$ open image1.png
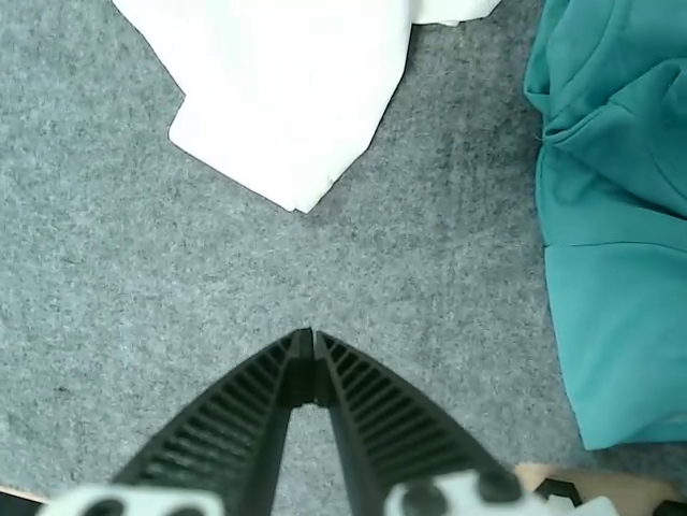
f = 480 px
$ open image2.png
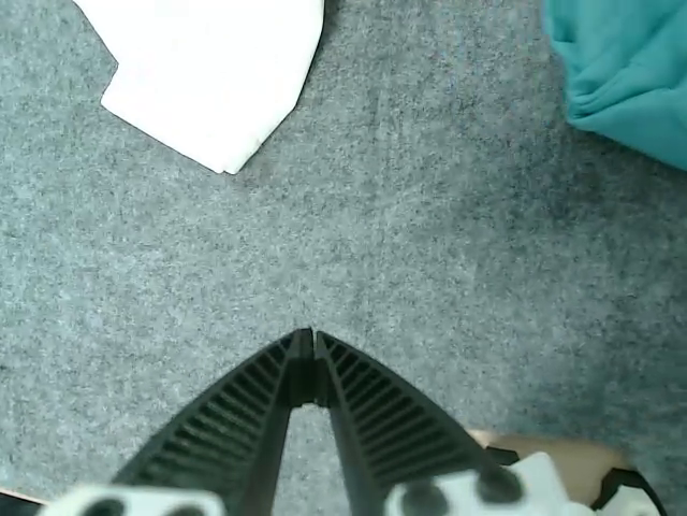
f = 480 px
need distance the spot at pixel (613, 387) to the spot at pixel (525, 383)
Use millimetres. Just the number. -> 37
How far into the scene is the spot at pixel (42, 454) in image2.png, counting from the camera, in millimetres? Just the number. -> 290
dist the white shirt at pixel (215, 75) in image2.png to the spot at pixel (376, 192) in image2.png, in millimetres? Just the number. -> 97
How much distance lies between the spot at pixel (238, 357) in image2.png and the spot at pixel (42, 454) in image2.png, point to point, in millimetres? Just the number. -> 144
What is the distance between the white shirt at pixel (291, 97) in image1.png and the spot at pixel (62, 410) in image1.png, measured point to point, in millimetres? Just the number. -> 235
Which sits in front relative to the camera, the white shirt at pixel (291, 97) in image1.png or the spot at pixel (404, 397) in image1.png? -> spot at pixel (404, 397) in image1.png
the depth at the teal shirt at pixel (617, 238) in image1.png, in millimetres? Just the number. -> 208
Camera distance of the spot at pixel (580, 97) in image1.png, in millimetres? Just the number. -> 201
